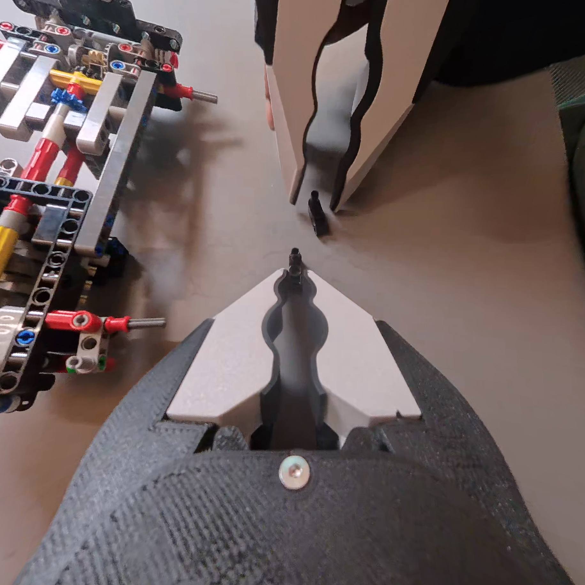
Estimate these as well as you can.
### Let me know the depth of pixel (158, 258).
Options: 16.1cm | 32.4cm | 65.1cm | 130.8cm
16.1cm

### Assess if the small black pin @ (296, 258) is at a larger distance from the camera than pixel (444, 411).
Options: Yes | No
Yes

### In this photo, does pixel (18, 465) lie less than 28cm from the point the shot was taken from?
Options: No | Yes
Yes

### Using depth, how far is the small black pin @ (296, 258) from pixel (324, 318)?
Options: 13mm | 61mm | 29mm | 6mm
61mm

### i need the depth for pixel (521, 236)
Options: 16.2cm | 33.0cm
16.2cm

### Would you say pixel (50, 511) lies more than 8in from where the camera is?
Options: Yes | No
No

